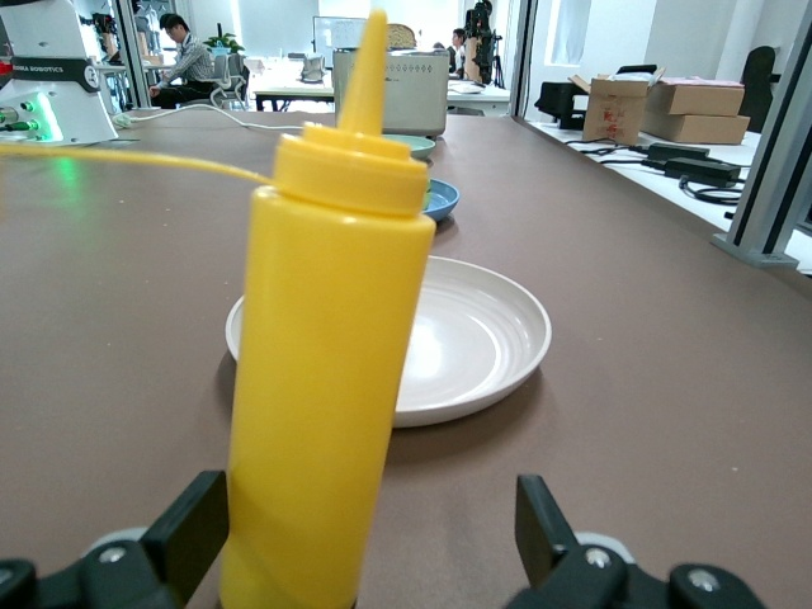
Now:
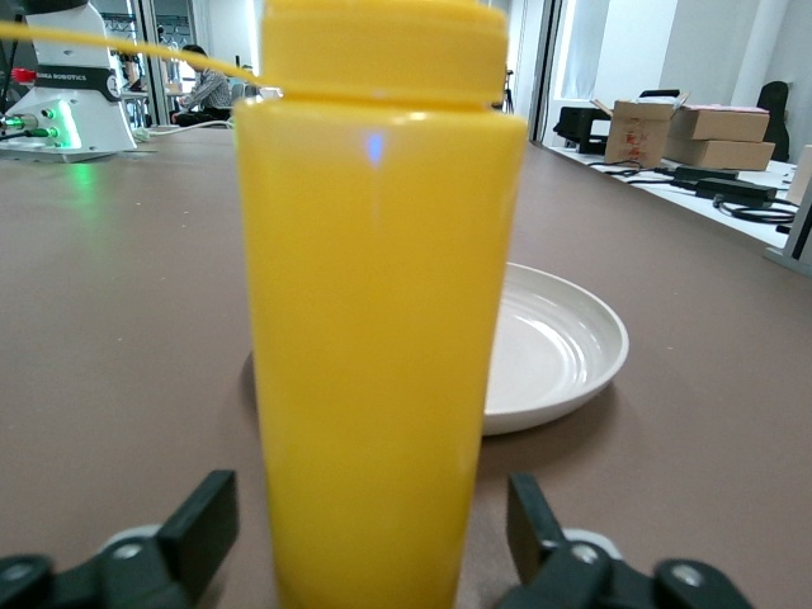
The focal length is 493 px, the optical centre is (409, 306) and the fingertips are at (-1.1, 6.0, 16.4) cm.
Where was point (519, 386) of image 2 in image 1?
[458, 379]
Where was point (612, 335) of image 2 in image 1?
[539, 330]
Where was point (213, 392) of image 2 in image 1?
[192, 391]
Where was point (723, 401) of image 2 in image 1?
[635, 387]
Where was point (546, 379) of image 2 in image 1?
[480, 372]
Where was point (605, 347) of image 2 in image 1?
[533, 341]
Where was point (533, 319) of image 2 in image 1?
[477, 314]
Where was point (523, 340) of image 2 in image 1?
[467, 335]
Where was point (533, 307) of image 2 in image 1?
[479, 303]
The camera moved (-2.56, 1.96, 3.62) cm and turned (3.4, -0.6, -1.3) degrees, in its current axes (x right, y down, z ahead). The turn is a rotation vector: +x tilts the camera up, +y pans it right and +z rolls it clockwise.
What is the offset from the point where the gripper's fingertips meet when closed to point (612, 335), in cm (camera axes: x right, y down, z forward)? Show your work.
Same point in image 1: (539, 330)
Lens distortion: small
Without the rotation = (539, 330) rotated by (-3.4, 0.6, 1.3) degrees = (544, 363)
Shift in x = 544 - 612 = -68 px
Pixels from centre = 544 - 409 = 135 px
Depth = (focal length × move right - pixels from centre × move ahead) / shift = (493 × (-2.56) - 135 × 3.62) / (-68) = (-1262.08 - 488.7) / (-68) = -1750.78 / (-68) = 25.7 cm
Right of the camera = (x - centre x) × depth / focal length = (612 - 409) × 25.7 / 493 = 10.6 cm
Down from the camera = (y - centre y) × depth / focal length = (335 - 306) × 25.7 / 493 = 1.5 cm
From the fingertips = (right, down, depth) - fingertips = (10.6, 1.5, 25.7) - (-1.1, 6.0, 16.4) = (11.7, -4.5, 9.3) cm
Between the fingers? no
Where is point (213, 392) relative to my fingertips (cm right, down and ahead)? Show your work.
Same point in image 1: (192, 391)
Lens distortion: small
Without the rotation = (192, 391) rotated by (-3.4, 0.6, 1.3) degrees = (193, 416)
Shift in y = 416 - 392 = 24 px
Pixels from centre = 416 - 306 = 110 px
Depth = (focal length × move down - pixels from centre × move ahead) / shift = (493 × 1.96 - 110 × 3.62) / 24 = (966.28 - 398.2) / 24 = 568.08 / 24 = 23.7 cm
Right of the camera = (x - centre x) × depth / focal length = (213 - 409) × 23.7 / 493 = -9.4 cm
Down from the camera = (y - centre y) × depth / focal length = (392 - 306) × 23.7 / 493 = 4.1 cm
From the fingertips = (right, down, depth) - fingertips = (-9.4, 4.1, 23.7) - (-1.1, 6.0, 16.4) = (-8.3, -1.9, 7.3) cm
Between the fingers? no
